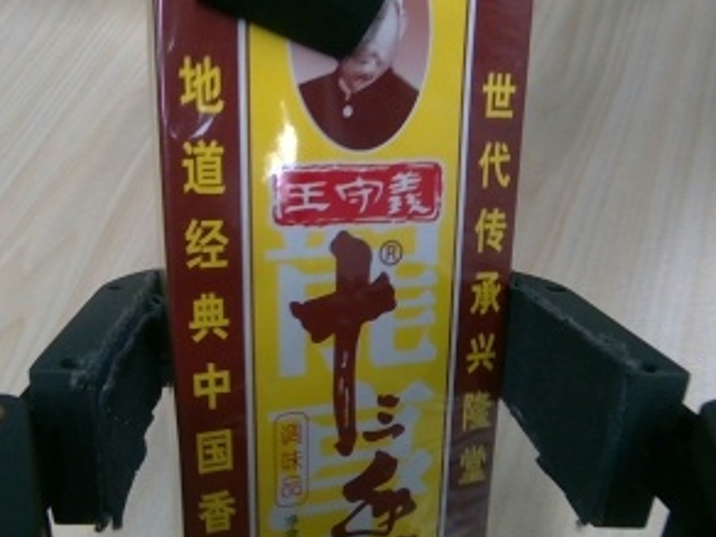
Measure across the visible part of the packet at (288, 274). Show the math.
Real span ≈ 5.4 cm
Opposite edges: (167, 274), (506, 274)
Span in the image = 506 − 167 = 339 px
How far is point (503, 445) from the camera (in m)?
0.14
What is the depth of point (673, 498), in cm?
6.5
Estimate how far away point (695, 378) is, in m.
0.14
